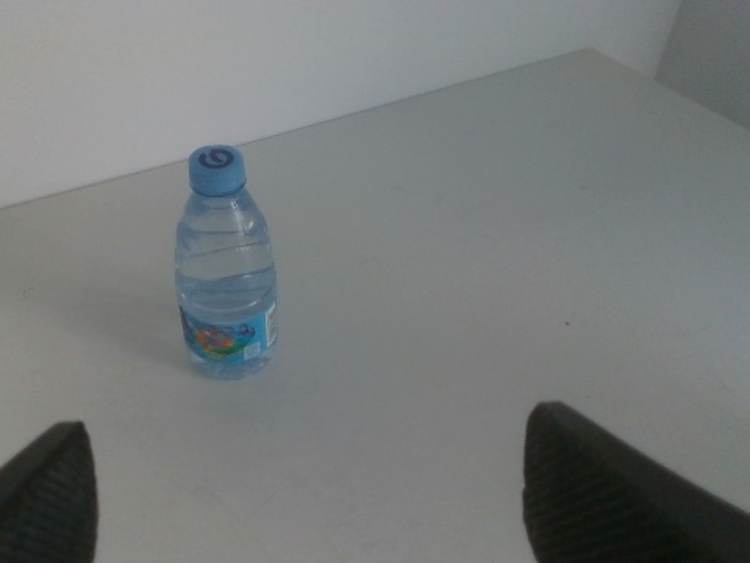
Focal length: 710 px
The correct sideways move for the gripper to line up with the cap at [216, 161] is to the left.
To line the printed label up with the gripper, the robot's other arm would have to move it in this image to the right.
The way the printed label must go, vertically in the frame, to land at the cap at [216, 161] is up.
